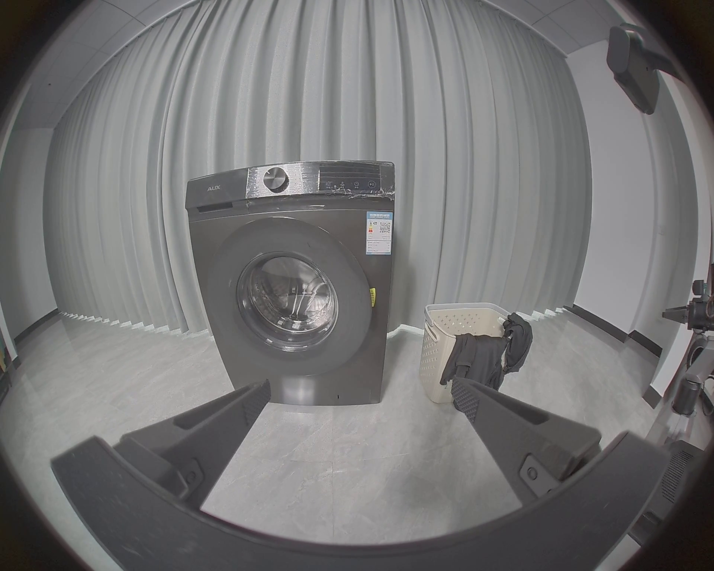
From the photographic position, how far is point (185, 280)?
973 millimetres

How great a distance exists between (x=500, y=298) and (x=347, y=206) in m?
1.296

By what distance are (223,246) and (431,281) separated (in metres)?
1.024

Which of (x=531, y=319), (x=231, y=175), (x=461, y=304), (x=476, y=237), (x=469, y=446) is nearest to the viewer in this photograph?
(x=231, y=175)

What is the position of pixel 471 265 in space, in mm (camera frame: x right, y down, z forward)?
(741, -130, 1134)

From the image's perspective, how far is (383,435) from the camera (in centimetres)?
56.7

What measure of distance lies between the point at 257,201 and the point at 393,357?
92.7 cm

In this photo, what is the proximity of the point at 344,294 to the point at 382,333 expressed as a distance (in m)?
0.184

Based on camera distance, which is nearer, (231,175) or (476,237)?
(231,175)

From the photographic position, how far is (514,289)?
3.986 ft

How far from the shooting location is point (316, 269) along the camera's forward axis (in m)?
0.494

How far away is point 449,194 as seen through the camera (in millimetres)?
999

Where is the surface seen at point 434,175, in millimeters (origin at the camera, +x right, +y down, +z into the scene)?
(421, -594, 915)

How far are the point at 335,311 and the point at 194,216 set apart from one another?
19.41 inches

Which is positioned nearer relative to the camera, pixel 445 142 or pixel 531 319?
pixel 445 142

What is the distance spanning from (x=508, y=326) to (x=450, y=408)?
398mm

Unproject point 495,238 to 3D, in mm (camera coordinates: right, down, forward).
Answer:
(924, -316, 1106)

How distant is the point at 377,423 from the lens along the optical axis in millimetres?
619

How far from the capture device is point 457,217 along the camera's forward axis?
1.010 meters

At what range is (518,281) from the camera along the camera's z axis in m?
1.190

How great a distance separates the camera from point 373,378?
24.98 inches

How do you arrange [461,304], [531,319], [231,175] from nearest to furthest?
1. [231,175]
2. [461,304]
3. [531,319]

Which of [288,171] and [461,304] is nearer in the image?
[288,171]
